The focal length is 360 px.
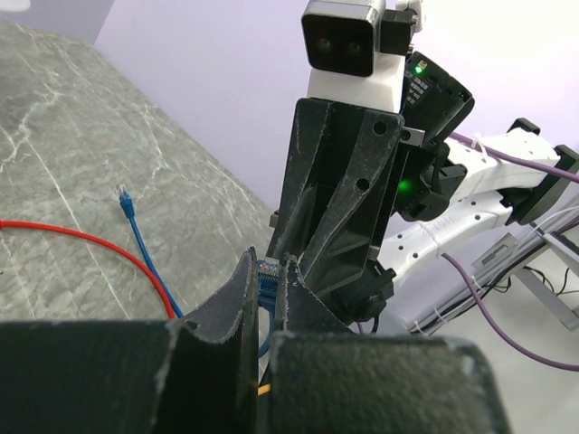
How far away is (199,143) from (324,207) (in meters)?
0.67

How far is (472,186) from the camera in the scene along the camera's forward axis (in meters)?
0.38

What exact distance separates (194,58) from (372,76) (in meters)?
0.67

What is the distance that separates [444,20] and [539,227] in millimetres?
422

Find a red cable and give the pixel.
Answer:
[90, 239]

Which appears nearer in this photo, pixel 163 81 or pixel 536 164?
pixel 536 164

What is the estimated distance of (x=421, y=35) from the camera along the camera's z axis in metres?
0.65

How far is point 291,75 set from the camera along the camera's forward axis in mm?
731

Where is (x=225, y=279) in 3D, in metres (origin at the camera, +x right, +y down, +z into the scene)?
(-0.089, 0.086, 0.504)

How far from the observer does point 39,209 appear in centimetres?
37.6

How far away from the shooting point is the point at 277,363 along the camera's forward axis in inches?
1.25

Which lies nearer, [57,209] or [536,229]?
[57,209]

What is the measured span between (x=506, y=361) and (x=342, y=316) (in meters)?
0.59

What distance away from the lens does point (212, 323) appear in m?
0.08

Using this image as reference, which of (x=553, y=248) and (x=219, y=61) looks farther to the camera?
(x=219, y=61)

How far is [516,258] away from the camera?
70.5cm

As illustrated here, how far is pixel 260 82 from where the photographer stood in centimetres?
75.0

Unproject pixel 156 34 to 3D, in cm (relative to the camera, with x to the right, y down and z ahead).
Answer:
(-29.1, -41.0, 77.9)
